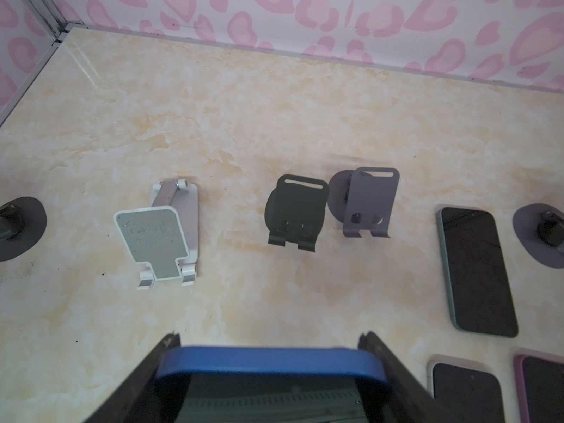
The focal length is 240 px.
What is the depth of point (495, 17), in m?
0.366
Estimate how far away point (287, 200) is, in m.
0.269
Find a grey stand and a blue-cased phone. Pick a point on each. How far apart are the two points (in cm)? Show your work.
Grey stand: at (368, 198), depth ≈ 29.1 cm
Blue-cased phone: at (479, 271), depth ≈ 29.4 cm
Gap across the image ≈ 16.3 cm
Depth gap = 29.4 - 29.1 = 0.3 cm
Total distance = √(gap across the image² + depth gap²) = √(16.3² + 0.3²) = 16.3 cm
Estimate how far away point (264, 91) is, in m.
0.413
